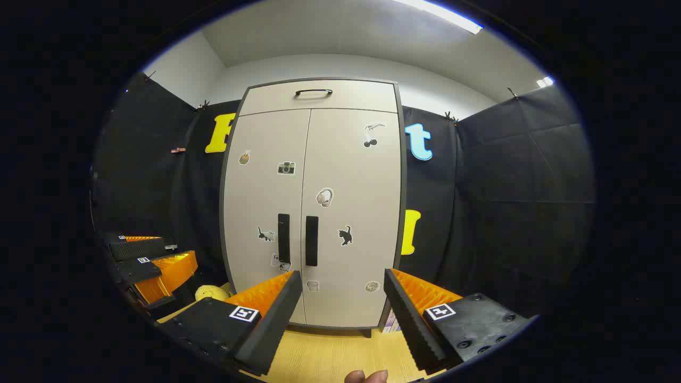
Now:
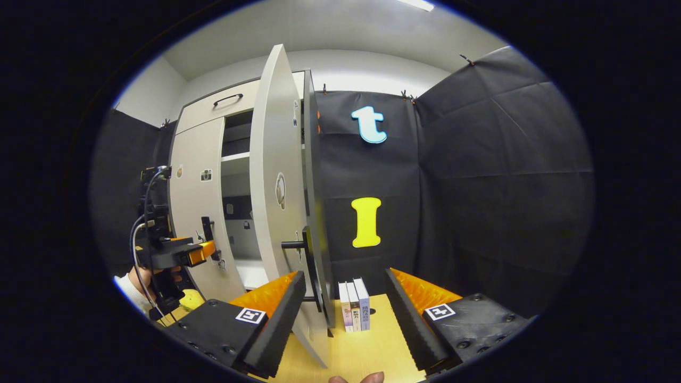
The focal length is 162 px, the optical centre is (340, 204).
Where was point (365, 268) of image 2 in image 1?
hidden
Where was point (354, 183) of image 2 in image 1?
hidden
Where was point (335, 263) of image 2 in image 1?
hidden
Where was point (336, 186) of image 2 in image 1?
hidden
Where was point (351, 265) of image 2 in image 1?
hidden
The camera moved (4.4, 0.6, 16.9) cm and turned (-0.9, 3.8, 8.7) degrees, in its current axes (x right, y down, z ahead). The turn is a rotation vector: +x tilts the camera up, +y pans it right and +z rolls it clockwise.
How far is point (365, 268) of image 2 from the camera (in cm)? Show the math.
Same point in image 1: hidden, so can't triangulate
Estimated depth ≈ 84.9 cm
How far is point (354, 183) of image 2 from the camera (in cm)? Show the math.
Same point in image 1: hidden, so can't triangulate
Estimated depth ≈ 77.9 cm
